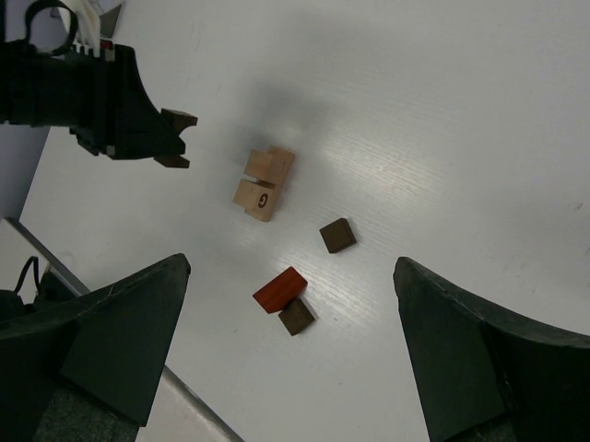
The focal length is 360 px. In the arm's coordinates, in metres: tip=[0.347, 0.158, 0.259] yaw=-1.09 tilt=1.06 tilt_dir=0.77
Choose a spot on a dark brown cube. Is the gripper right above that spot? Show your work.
Dark brown cube: at (296, 317)
Where the gripper would land: (410, 261)
Gap right in the picture ≈ -0.123 m
Gap up in the picture ≈ -0.061 m
Picture right, in the arm's axes = (cos(yaw), sin(yaw)) = (cos(-1.09), sin(-1.09)) = (0.462, -0.887)
Picture up, in the arm's axes = (-sin(yaw), cos(yaw)) = (0.887, 0.462)
Move = gap right · picture right + gap up · picture up = -0.123 · (0.462, -0.887) + (-0.061) · (0.887, 0.462) = (-0.111, 0.081) m
Target = tip + move = (0.347, 0.158) + (-0.111, 0.081) = (0.236, 0.239) m
Length of the move = √((-0.111)² + 0.081²) = 0.137 m
Lined up (within 0.02 m)? 0.137 ≥ 0.02, so no
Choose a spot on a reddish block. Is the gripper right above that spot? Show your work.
Reddish block: at (288, 285)
Where the gripper would land: (410, 261)
Gap right in the picture ≈ -0.134 m
Gap up in the picture ≈ -0.027 m
Picture right, in the arm's axes = (cos(yaw), sin(yaw)) = (cos(-1.09), sin(-1.09)) = (0.462, -0.887)
Picture up, in the arm's axes = (-sin(yaw), cos(yaw)) = (0.887, 0.462)
Move = gap right · picture right + gap up · picture up = -0.134 · (0.462, -0.887) + (-0.027) · (0.887, 0.462) = (-0.086, 0.106) m
Target = tip + move = (0.347, 0.158) + (-0.086, 0.106) = (0.261, 0.264) m
Length of the move = √((-0.086)² + 0.106²) = 0.136 m
Lined up (within 0.02 m)? 0.136 ≥ 0.02, so no
